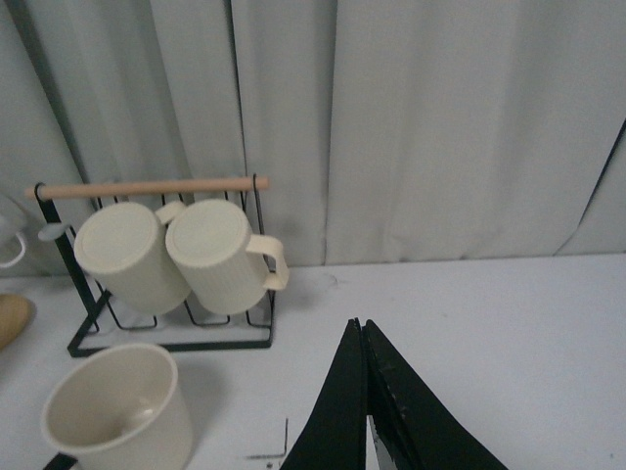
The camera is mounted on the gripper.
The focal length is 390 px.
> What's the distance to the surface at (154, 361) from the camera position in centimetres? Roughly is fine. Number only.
33
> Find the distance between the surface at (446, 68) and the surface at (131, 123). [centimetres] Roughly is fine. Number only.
33
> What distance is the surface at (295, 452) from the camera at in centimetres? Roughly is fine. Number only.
6
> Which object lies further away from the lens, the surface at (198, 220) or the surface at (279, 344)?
surface at (279, 344)
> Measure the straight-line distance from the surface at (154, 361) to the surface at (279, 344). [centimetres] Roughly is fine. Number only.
15
